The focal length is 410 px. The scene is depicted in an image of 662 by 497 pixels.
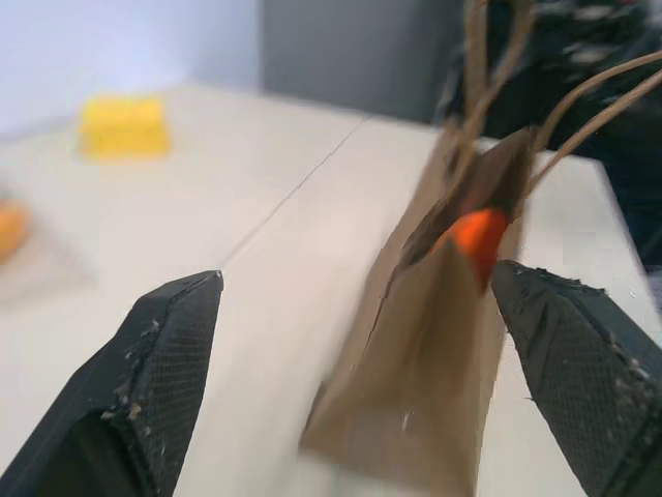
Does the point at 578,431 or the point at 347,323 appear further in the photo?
the point at 347,323

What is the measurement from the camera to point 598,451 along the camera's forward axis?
65 millimetres

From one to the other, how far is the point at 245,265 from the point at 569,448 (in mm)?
323

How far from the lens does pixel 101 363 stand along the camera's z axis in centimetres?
6.2

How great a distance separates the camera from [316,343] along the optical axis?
30.2cm

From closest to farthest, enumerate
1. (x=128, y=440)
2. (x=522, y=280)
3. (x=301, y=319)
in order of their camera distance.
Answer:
(x=128, y=440), (x=522, y=280), (x=301, y=319)

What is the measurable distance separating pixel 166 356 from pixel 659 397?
2.86 inches

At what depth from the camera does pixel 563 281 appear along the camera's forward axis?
0.267 feet

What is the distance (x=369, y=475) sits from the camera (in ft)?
0.719

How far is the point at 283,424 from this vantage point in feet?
0.803

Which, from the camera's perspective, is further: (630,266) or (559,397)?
(630,266)

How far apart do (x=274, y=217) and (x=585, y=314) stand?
1.280 feet

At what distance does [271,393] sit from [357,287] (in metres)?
0.131

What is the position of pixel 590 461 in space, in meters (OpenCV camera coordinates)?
(0.043, 0.035, 0.067)

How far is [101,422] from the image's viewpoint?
0.182ft

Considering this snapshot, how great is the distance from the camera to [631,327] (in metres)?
0.067

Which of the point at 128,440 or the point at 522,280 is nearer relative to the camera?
the point at 128,440

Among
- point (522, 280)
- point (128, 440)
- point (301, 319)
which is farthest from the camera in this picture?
point (301, 319)

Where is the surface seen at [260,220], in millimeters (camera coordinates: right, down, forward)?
(-77, -33, 436)

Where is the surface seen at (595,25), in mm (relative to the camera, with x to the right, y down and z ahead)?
(526, -452, 800)

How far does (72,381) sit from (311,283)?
0.969 ft

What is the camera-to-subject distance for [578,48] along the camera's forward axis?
80.5 centimetres
